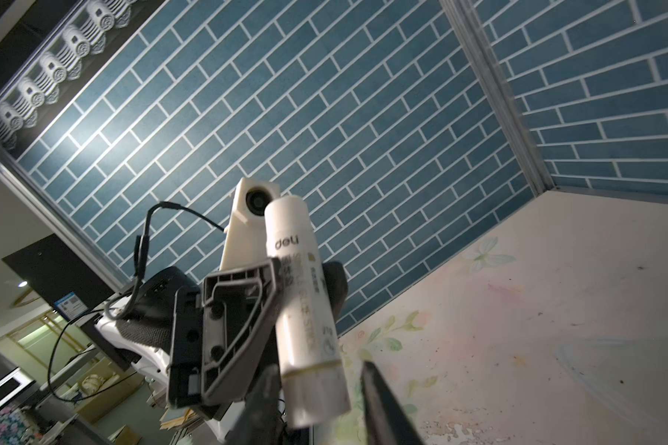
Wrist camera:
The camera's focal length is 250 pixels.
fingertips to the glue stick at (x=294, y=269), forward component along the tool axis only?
Approximately 3.0 centimeters.
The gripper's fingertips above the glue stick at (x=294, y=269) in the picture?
No.
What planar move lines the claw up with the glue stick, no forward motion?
0.9 centimeters left, 2.5 centimeters up.
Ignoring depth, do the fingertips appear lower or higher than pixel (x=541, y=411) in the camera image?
Higher.
